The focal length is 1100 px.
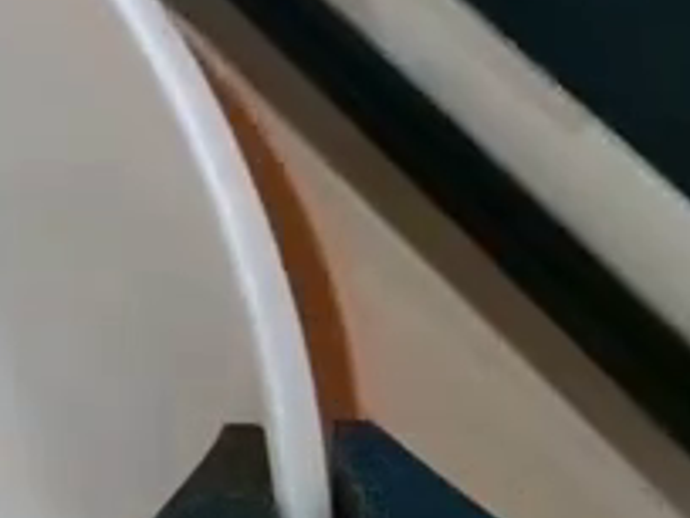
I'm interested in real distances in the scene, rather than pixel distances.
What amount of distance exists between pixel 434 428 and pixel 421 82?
17.5 centimetres

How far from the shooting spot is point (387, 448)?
100 millimetres

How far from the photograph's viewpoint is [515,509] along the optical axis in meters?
0.157

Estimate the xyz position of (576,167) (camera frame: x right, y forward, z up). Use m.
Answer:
(0.060, 0.305, 0.024)

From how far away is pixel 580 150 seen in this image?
306mm

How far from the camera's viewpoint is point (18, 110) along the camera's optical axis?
0.139 meters

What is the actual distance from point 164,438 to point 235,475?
1.57 inches

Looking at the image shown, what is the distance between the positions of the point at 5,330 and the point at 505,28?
1.941 feet

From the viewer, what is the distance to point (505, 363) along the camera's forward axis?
16.2 centimetres

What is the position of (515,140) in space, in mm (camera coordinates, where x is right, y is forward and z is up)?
(45, 311, 32)

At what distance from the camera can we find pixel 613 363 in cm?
29.4

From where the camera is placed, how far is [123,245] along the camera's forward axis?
5.17 inches

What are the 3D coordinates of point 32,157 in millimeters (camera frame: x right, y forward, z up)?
(-41, 139, 13)

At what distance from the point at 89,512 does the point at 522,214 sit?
0.192 m

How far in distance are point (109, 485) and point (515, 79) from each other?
0.214 m

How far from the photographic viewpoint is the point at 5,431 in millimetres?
145

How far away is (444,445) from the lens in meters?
0.162
